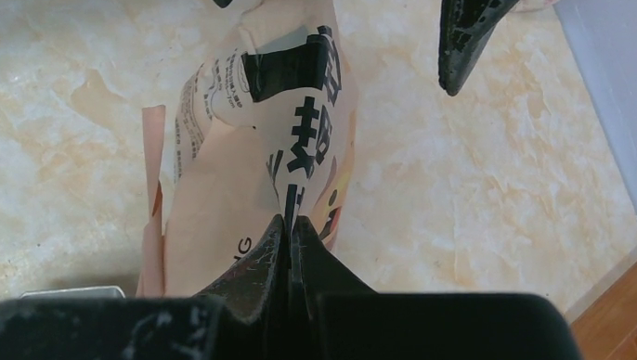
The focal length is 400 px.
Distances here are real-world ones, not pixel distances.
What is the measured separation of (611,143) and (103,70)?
0.51 meters

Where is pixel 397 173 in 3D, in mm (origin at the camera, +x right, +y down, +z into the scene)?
(67, -5, 344)

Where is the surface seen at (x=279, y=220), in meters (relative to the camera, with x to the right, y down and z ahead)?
(-0.013, 0.013, 0.132)

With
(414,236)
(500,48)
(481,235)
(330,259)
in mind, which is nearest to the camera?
(330,259)

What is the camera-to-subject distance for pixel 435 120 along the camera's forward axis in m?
0.36

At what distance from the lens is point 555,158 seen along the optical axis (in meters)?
0.42

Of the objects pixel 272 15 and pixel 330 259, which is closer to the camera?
pixel 330 259

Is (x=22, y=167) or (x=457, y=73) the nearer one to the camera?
(x=457, y=73)

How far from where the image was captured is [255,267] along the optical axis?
0.310 ft

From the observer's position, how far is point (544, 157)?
41.1cm

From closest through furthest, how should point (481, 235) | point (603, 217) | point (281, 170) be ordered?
1. point (281, 170)
2. point (481, 235)
3. point (603, 217)

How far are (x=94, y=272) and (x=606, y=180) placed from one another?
49.9 centimetres

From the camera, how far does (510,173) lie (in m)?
0.39

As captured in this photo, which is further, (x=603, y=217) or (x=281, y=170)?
(x=603, y=217)

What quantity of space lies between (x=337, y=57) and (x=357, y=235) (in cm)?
19.7

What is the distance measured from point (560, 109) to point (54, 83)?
46.0 centimetres

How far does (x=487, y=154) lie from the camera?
1.258 ft

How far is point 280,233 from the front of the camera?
0.399 ft

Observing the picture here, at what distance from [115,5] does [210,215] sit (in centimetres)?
18.7

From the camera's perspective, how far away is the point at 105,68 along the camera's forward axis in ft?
0.87

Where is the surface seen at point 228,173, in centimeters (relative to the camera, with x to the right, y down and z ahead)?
(-4.1, -0.3, 18.3)

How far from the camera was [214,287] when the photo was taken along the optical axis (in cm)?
8.3

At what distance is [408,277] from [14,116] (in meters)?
0.31
